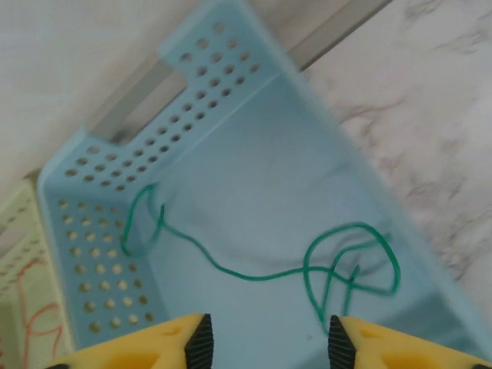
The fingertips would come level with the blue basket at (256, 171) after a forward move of 0.181 meters.
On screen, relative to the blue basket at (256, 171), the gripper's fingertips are lower.
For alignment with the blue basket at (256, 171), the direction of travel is left.
